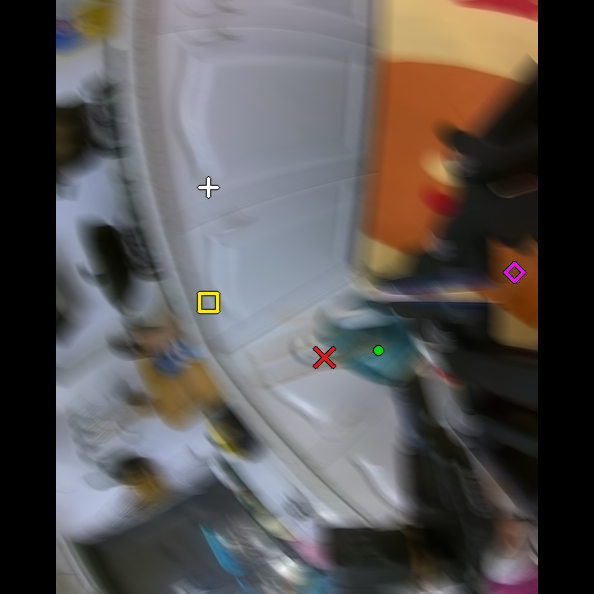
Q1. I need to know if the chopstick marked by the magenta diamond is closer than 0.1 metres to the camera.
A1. no

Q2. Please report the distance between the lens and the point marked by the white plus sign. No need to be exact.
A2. 0.54 metres

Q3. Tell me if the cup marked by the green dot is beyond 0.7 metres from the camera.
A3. no

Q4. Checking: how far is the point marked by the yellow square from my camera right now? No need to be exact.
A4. 0.72 metres

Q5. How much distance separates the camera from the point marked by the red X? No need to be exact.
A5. 0.34 metres

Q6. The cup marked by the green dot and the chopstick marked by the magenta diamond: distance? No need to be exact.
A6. 0.20 metres

